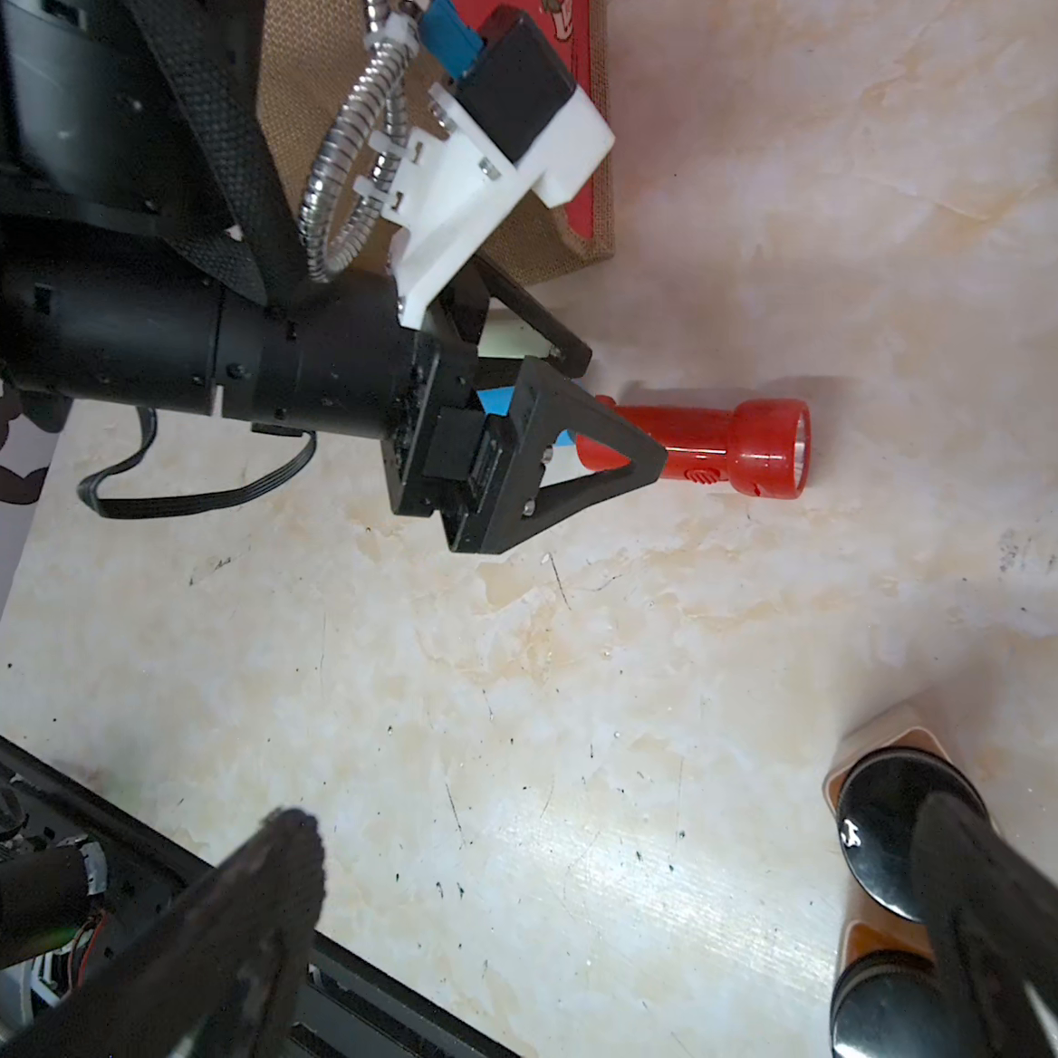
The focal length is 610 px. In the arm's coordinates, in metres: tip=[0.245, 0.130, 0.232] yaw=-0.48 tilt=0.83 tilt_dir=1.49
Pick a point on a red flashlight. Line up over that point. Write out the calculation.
Red flashlight: pixel (709, 440)
Going straight down, the gripper lands at: (801, 740)
Error right in the image ≈ -0.029 m
Error up in the image ≈ 0.132 m
Image right, in the arm's axes = (cos(yaw), sin(yaw)) = (cos(-0.48), sin(-0.48)) = (0.887, -0.462)
Image up, in the arm's axes = (-sin(yaw), cos(yaw)) = (0.462, 0.887)
Move = error right × image right + error up × image up = -0.029 × (0.887, -0.462) + 0.132 × (0.462, 0.887) = (0.035, 0.130) m
Goal = tip + move = (0.245, 0.130) + (0.035, 0.130) = (0.280, 0.260) m
Length of the move = √(0.035² + 0.130²) = 0.135 m
Lined up before moving (within 0.02 m)? 0.135 ≥ 0.02, so no
